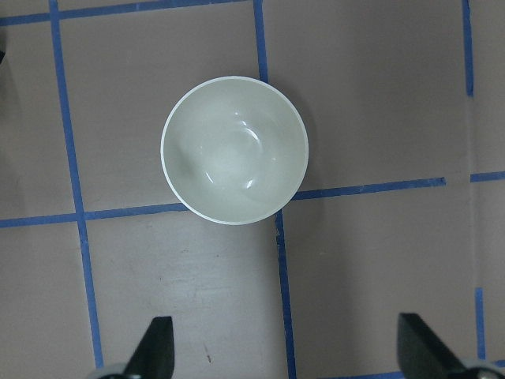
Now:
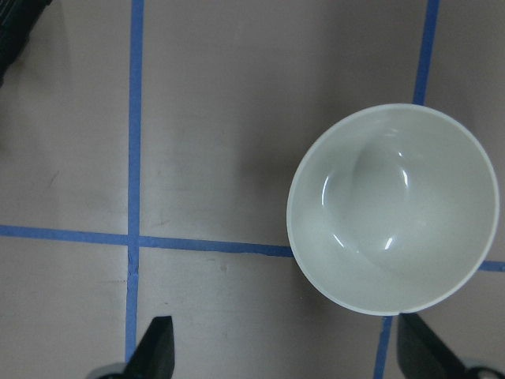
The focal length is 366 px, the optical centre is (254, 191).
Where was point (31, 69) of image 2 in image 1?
out of view
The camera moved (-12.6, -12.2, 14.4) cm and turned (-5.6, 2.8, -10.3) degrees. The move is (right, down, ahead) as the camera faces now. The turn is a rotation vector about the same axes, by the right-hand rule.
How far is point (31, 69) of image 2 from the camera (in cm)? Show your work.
Match in image 1: out of view, so can't triangulate
Depth by eye ≈ 26.2 cm
